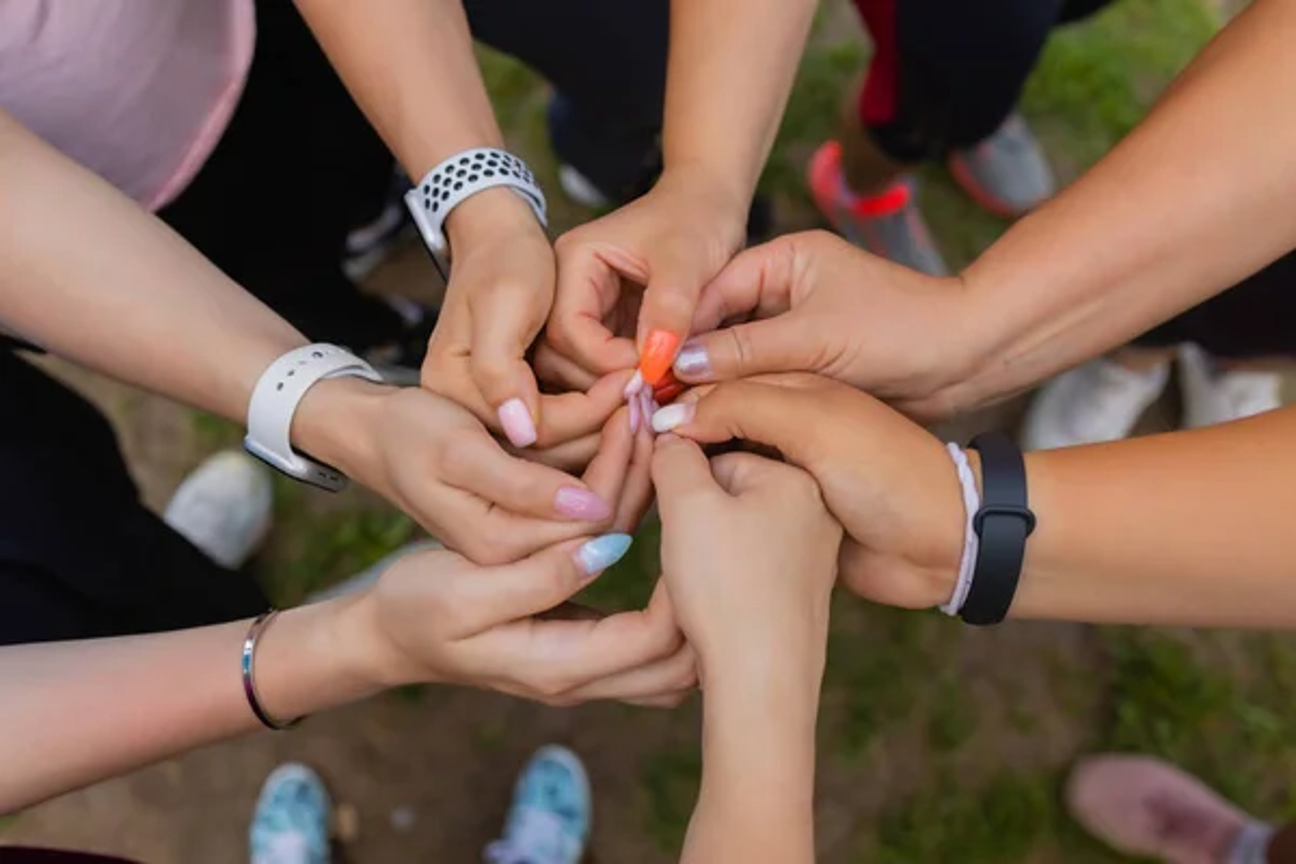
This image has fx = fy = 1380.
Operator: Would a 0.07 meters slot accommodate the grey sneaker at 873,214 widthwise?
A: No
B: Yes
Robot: A
